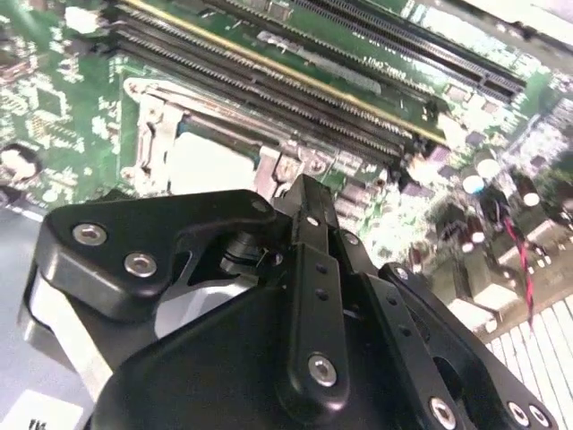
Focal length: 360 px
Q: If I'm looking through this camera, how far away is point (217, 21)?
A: around 0.123m
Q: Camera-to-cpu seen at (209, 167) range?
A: around 0.181m
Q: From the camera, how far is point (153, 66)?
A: around 0.159m
